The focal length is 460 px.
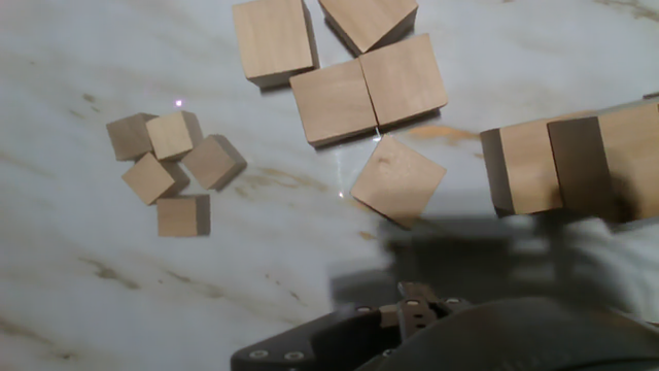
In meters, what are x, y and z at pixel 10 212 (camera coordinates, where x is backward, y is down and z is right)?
(-0.392, 0.021, -0.273)

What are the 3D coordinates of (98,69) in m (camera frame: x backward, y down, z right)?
(-0.377, -0.095, -0.191)

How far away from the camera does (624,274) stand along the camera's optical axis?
360 millimetres

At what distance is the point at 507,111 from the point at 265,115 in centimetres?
18.8

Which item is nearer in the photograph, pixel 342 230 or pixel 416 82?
pixel 416 82

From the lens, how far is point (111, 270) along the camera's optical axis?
38.9cm

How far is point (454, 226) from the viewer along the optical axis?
36.7cm

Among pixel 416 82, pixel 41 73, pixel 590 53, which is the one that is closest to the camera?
pixel 416 82

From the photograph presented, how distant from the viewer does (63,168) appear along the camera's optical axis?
15.17 inches

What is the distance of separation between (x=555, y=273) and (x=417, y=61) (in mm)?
198

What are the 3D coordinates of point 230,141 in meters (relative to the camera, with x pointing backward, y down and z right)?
(-0.374, -0.037, -0.085)

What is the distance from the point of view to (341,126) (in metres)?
0.318

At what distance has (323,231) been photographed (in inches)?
14.74

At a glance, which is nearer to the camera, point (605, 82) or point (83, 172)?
point (605, 82)

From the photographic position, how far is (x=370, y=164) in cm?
32.1

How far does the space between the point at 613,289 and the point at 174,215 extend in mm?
341

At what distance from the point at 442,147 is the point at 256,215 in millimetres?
157

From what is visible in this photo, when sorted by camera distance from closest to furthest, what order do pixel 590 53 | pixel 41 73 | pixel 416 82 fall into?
pixel 416 82
pixel 590 53
pixel 41 73

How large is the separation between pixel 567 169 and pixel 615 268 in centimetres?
12.8

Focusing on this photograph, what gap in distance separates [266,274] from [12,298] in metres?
0.221

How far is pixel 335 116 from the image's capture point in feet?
1.043

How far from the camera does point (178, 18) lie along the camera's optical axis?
369mm

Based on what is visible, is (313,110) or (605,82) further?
(605,82)
